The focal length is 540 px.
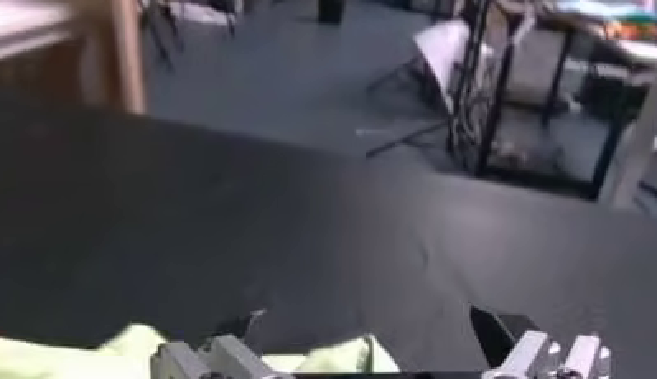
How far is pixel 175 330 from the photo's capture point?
340mm

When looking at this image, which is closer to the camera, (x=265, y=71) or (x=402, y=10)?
(x=265, y=71)

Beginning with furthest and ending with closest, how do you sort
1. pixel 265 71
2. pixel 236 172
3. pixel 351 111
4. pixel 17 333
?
pixel 265 71
pixel 351 111
pixel 236 172
pixel 17 333

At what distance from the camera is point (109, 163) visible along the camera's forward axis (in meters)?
0.519

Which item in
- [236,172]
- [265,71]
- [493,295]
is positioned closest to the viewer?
[493,295]

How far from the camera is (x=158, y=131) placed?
592 mm

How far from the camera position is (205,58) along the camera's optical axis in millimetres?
3697

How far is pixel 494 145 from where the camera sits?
8.922 feet

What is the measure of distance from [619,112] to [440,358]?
6.869 feet

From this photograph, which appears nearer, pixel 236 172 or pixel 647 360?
pixel 647 360

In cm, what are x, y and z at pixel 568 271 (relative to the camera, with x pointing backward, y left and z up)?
(-43.4, -19.6, -6.6)

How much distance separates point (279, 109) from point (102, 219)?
2.590 metres

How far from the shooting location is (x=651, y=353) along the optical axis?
35.8 cm

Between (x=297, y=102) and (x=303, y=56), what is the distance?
3.271 ft

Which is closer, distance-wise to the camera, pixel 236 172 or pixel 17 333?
pixel 17 333

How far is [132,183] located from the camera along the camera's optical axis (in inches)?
19.38

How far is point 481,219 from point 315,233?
158 millimetres

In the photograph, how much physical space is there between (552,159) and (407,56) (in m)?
1.877

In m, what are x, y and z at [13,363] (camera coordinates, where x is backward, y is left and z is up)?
(-0.286, 0.165, -0.091)

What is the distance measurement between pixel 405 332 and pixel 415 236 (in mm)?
117

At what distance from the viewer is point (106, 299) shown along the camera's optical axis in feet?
1.176

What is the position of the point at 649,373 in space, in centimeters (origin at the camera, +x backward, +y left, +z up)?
(-34.2, -20.9, -11.9)

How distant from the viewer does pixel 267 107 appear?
2995mm
